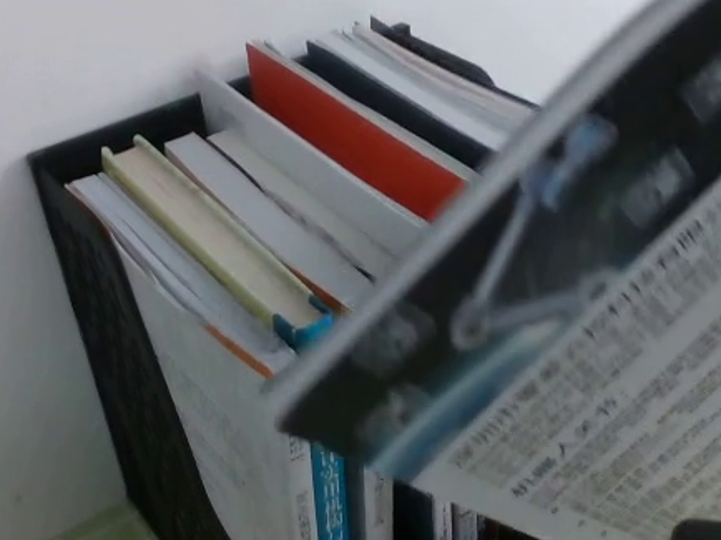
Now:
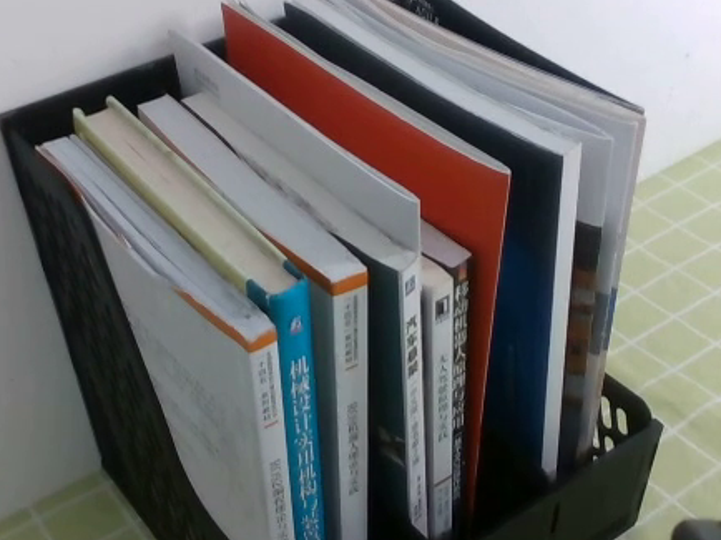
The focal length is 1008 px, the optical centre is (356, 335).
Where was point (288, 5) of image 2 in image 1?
[311, 44]
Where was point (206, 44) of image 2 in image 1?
[231, 82]
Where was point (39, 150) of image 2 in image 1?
[68, 188]
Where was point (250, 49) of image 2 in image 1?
[274, 87]
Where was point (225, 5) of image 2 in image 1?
[249, 45]
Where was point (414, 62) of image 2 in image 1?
[435, 98]
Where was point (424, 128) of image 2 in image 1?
[446, 164]
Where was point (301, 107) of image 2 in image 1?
[324, 143]
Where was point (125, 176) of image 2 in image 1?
[153, 213]
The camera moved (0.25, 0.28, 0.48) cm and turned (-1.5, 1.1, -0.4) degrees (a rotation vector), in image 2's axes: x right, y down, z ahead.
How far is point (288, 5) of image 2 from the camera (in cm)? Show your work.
Same point in image 1: (311, 44)
Lens distortion: small
Without the rotation = (311, 44) rotated by (1.5, -1.1, 0.4) degrees = (293, 14)
Disparity in y = 14 - 5 = 9 px, too small to triangulate
Depth ≈ 55.3 cm
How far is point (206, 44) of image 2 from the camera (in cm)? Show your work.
Same point in image 1: (231, 82)
Lens distortion: small
Without the rotation = (231, 82) rotated by (1.5, -1.1, 0.4) degrees = (212, 52)
Disparity in y = 52 - 44 = 8 px, too small to triangulate
Depth ≈ 54.7 cm
